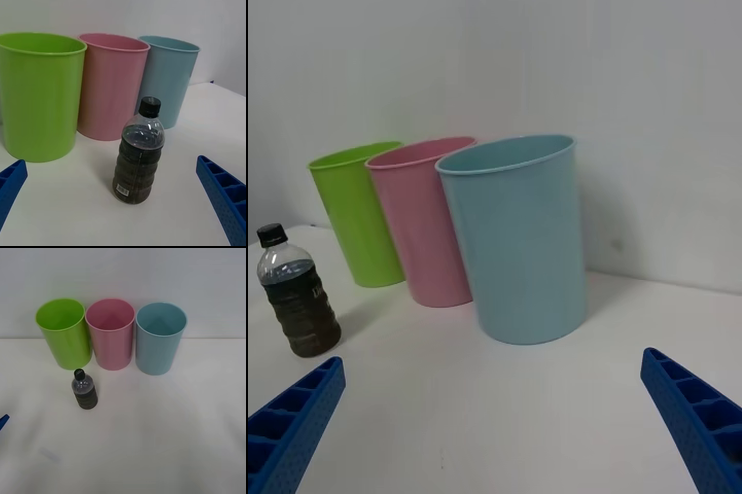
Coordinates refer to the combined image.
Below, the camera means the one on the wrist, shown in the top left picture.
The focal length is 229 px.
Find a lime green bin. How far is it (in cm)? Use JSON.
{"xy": [38, 93], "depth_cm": 38.4}
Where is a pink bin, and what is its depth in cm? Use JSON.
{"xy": [112, 84], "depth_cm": 48.1}
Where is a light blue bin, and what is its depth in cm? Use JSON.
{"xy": [169, 78], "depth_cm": 56.2}
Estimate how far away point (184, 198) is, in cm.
41.4
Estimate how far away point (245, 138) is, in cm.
64.1
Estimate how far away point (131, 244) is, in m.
0.322
